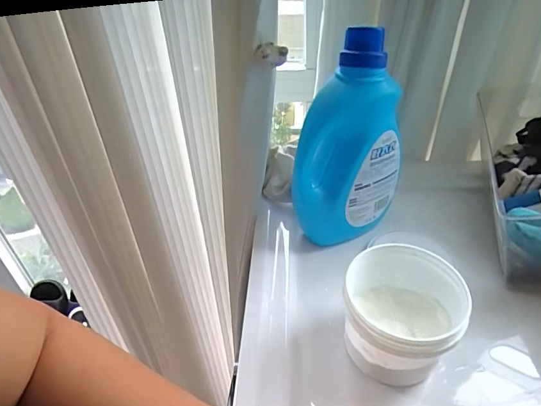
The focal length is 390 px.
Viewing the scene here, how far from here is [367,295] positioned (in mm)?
471

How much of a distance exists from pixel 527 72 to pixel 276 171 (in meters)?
0.455

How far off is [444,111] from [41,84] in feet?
2.079

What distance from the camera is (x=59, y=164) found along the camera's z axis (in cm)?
63.5

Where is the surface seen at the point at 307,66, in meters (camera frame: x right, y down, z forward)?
(0.080, -0.290, 0.832)

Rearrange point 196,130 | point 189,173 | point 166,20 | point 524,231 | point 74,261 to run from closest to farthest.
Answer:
point 524,231 < point 166,20 < point 196,130 < point 189,173 < point 74,261

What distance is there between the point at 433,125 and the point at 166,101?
0.471 m

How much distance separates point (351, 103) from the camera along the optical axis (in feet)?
1.551

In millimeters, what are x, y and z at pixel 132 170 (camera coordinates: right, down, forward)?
(-218, -52, 649)

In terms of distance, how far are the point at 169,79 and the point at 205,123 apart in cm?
7.5

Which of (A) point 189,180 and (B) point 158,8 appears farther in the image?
(A) point 189,180

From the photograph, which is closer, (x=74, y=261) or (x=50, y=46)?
(x=50, y=46)

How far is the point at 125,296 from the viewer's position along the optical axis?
77.5 centimetres

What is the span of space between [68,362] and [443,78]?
0.656 meters

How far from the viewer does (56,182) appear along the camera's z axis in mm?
662

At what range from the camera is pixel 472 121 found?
0.700 meters

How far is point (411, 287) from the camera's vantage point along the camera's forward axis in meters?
0.473

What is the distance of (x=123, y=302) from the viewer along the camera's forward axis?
78.3 cm

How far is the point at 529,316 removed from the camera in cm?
53.7

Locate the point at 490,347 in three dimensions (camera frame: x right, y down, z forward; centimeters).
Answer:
(34.1, 22.4, 58.3)

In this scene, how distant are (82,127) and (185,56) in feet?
0.657

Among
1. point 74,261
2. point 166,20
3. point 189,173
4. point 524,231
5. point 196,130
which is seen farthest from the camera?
point 74,261

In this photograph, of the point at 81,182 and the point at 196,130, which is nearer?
the point at 196,130
